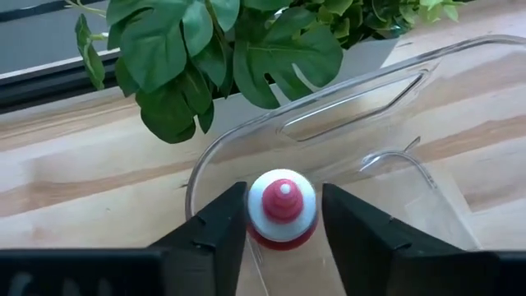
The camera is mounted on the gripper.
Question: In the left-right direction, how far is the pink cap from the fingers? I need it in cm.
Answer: 0.4 centimeters left.

